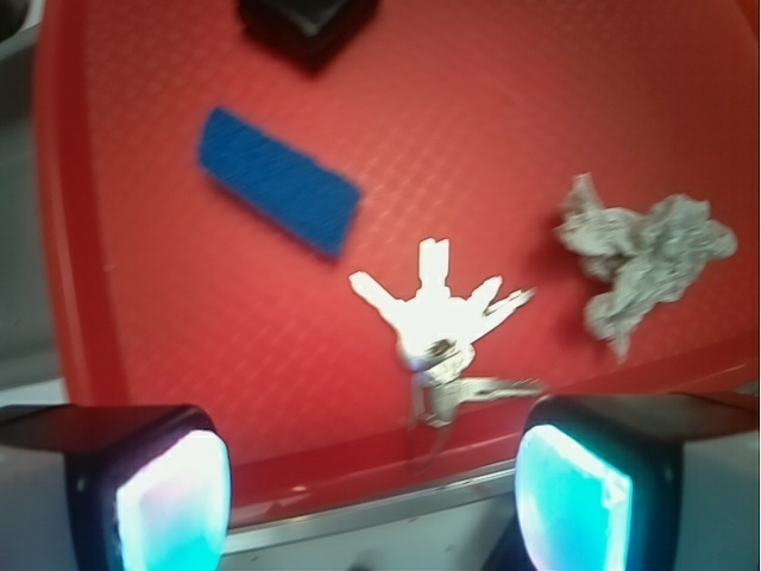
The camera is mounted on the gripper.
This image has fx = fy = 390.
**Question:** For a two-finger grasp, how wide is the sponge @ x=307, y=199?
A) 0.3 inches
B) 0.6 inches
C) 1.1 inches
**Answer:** C

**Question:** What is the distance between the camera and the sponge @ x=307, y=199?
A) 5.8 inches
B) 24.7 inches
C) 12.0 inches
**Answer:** A

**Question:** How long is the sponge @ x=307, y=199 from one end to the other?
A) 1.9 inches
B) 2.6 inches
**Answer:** B

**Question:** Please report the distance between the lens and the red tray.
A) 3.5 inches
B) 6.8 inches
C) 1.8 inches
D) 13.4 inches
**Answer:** B

